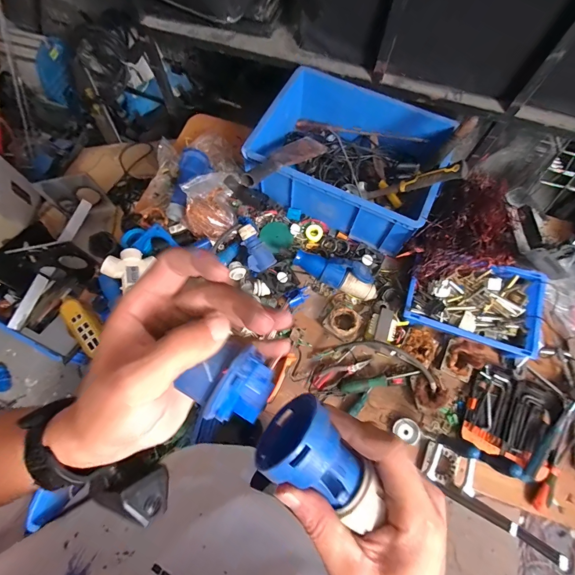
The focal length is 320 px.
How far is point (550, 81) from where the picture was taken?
771mm

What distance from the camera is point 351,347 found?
81.9cm

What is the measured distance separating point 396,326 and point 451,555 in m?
1.245

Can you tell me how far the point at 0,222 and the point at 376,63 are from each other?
127.6 cm

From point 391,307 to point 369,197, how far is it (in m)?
0.319

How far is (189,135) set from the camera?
1.049 m

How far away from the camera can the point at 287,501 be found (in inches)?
6.78

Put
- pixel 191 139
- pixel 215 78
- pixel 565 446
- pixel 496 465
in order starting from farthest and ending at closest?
pixel 215 78 > pixel 191 139 > pixel 565 446 > pixel 496 465

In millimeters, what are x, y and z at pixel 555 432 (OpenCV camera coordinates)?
(633, 342, 754)

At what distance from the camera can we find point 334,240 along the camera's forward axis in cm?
89.9

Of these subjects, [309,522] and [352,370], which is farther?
[352,370]

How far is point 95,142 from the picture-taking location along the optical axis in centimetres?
141.9

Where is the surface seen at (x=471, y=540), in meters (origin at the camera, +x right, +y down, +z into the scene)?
(0.780, 1.067, 1.348)

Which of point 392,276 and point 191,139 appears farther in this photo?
point 191,139

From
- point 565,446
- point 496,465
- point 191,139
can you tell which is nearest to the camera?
point 496,465

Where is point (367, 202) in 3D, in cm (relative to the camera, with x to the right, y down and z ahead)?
(19.4, -20.8, 77.6)

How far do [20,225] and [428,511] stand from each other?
1474mm

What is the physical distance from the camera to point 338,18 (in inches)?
31.99

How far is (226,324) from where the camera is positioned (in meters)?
0.183

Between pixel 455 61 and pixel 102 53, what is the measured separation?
4.741ft

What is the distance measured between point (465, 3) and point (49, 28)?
75.03 inches

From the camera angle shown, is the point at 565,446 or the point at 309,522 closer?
the point at 309,522

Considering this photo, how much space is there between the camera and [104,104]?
1434 mm
